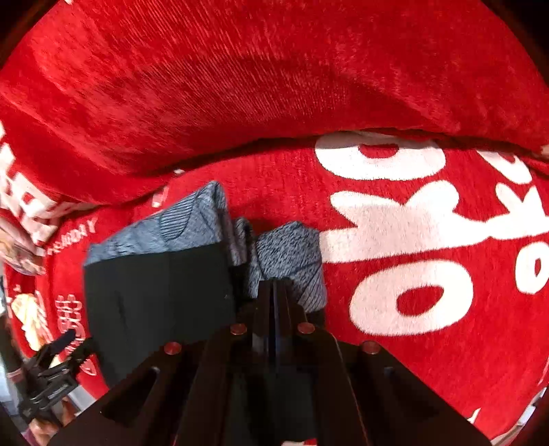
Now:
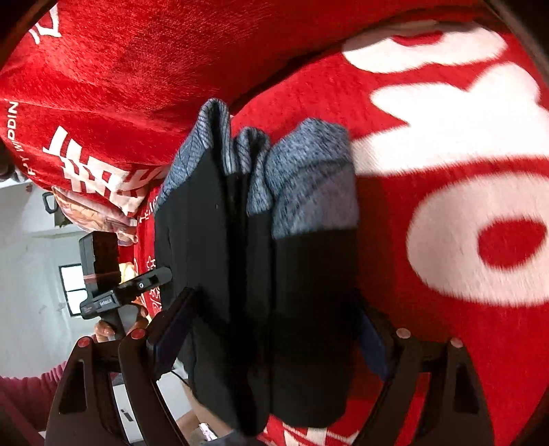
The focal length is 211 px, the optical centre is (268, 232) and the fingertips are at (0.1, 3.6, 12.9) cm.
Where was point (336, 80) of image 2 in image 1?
[304, 175]
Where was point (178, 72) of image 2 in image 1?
[168, 124]
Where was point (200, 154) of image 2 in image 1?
[205, 242]
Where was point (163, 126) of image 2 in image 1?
[110, 164]
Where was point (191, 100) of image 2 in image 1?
[161, 153]
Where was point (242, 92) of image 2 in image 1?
[201, 153]
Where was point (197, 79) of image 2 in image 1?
[180, 136]
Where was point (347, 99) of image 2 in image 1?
[311, 195]
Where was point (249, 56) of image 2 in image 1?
[239, 133]
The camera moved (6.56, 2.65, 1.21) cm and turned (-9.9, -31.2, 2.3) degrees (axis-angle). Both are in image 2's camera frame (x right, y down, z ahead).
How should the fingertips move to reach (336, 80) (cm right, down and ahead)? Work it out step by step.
In image 1: (304, 175)
Lens distortion: too large to triangulate
Depth by eye ~ 11.3 cm
Right of the camera ~ 4.8 cm
Down from the camera ~ -10.6 cm
Offset = (right, down, depth) - fingertips = (4.8, -10.6, 11.3) - (0.1, 3.6, 12.9) = (4.7, -14.2, -1.6) cm
Would closing now pinch that exact spot? no
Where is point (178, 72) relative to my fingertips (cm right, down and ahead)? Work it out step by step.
In image 1: (168, 124)
Lens distortion: too large to triangulate
Depth by eye ~ 11.8 cm
Right of the camera ~ -7.0 cm
Down from the camera ~ -12.5 cm
Offset = (right, down, depth) - fingertips = (-7.0, -12.5, 11.8) - (0.1, 3.6, 12.9) = (-7.1, -16.1, -1.1) cm
Would closing now pinch that exact spot? no
